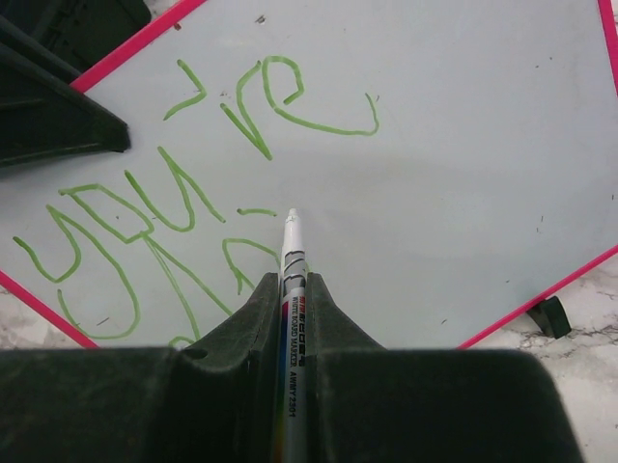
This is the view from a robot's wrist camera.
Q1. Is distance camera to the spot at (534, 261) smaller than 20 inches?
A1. yes

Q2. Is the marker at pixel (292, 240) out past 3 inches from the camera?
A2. yes

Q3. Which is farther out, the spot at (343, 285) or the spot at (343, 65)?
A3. the spot at (343, 285)

